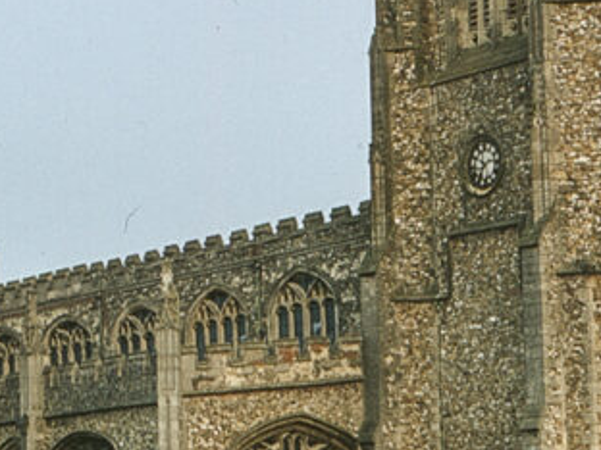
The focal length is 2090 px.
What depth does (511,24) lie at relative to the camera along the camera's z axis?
1624 inches

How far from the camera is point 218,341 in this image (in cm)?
4976

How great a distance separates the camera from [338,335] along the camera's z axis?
45.7 m

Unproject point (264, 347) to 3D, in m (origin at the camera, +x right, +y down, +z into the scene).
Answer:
(-0.70, 2.40, 41.05)

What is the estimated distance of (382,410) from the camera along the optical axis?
132 ft

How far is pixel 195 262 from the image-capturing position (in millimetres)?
51001

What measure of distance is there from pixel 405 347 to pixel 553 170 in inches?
184

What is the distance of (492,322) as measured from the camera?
39.9m

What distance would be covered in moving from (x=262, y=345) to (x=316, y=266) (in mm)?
6213

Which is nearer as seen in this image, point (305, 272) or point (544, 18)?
point (544, 18)

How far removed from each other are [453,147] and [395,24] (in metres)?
2.92

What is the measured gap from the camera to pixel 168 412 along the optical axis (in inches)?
1602

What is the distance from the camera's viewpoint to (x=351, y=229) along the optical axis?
46290 millimetres

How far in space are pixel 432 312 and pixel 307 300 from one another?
6.74m

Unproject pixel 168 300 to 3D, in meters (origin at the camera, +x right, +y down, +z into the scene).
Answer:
(-2.56, 1.48, 40.61)

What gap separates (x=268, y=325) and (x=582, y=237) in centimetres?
1113

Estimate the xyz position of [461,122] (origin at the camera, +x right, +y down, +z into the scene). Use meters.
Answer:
(3.14, -2.01, 41.35)

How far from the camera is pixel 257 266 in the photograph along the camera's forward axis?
161 ft

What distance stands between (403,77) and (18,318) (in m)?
18.4
